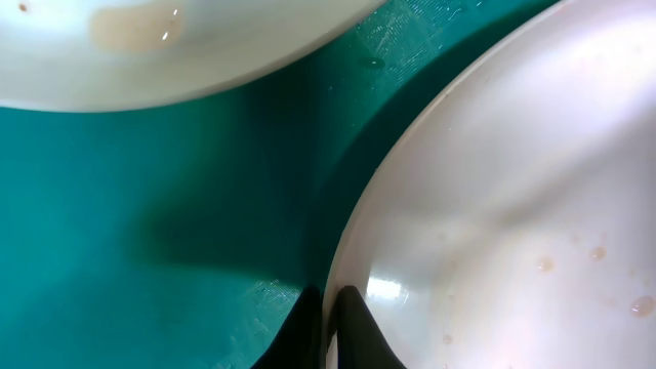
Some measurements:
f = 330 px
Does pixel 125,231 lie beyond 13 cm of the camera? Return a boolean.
False

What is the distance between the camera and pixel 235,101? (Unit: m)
Roughly 0.085 m.

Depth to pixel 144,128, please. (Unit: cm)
Roughly 8.6 cm.

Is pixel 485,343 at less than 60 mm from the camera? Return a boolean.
False

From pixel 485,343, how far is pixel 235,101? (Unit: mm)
Roughly 109 mm.

